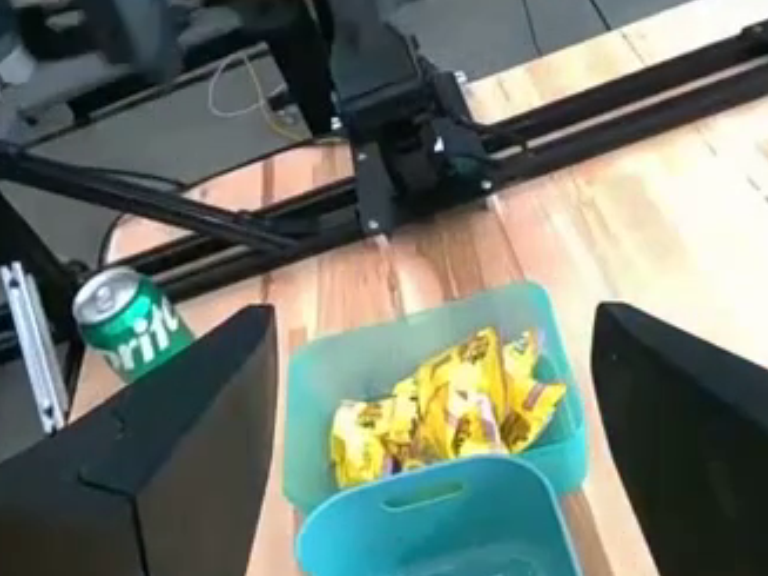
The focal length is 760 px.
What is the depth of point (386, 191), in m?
0.700
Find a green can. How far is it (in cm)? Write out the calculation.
Location: (132, 325)
Edges: (99, 352), (158, 292)
Apparent span = sqrt((158 - 99)^2 + (352 - 292)^2) = 84 px
Actual span: about 6.1 cm
Depth = focal length * actual span / apparent span = 760 * 6.1 / 84 = 55.2 cm
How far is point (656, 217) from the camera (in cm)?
60.3
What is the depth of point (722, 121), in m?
0.659
